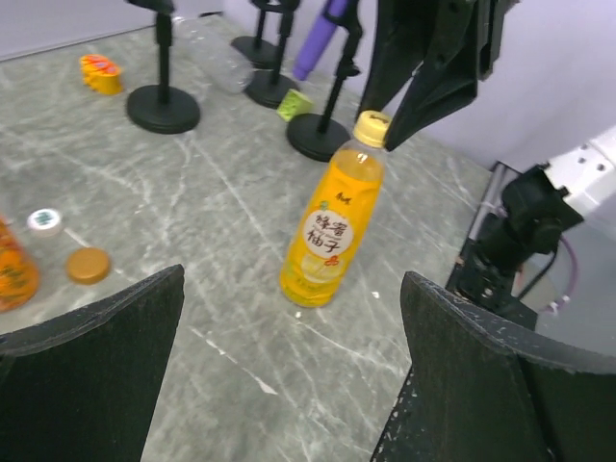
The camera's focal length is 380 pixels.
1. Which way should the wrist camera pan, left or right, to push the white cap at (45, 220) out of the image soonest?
Right.
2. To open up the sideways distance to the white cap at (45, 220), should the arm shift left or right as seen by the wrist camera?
Right.
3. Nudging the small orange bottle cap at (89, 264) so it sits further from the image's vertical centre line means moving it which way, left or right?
Left.
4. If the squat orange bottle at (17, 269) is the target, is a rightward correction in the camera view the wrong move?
Yes.
